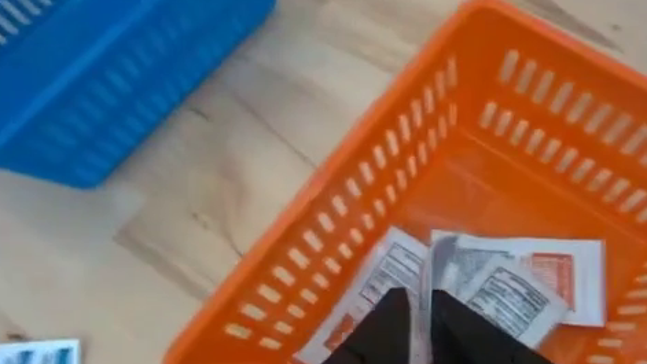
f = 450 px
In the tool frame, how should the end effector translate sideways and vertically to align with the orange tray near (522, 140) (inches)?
Shift 2.0 inches to the right and 1.0 inches up.
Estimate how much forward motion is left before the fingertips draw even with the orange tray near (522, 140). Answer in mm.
Roughly 95 millimetres ahead of the tips.
